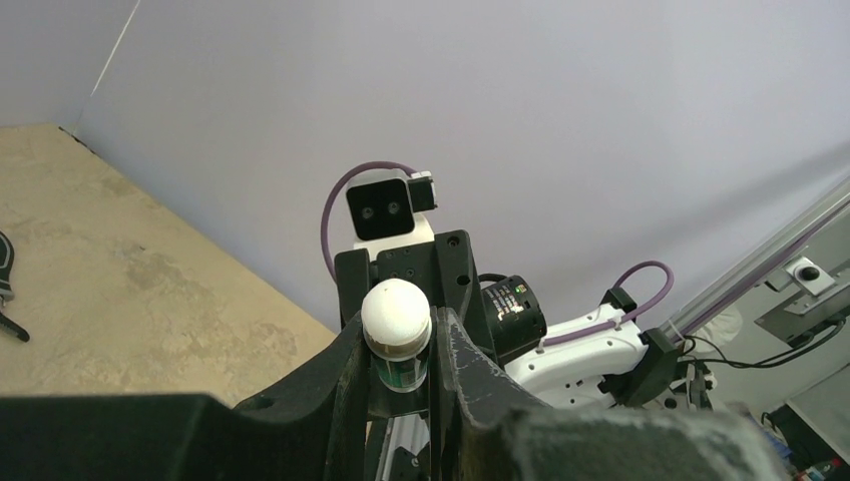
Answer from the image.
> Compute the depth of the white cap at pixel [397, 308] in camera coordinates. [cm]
10.8 centimeters
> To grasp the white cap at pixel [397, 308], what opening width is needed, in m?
0.018 meters
